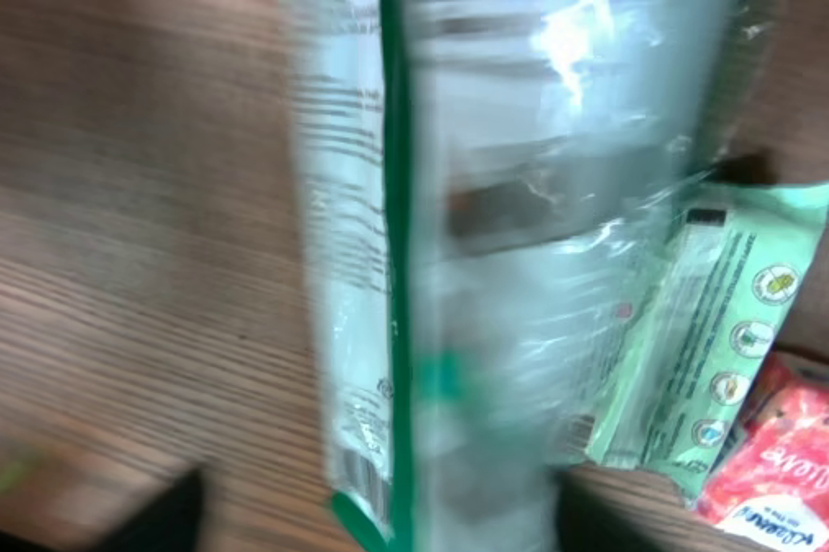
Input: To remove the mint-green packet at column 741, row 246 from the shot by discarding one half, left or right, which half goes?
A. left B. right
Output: B
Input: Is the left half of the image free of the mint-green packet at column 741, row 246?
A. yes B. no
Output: A
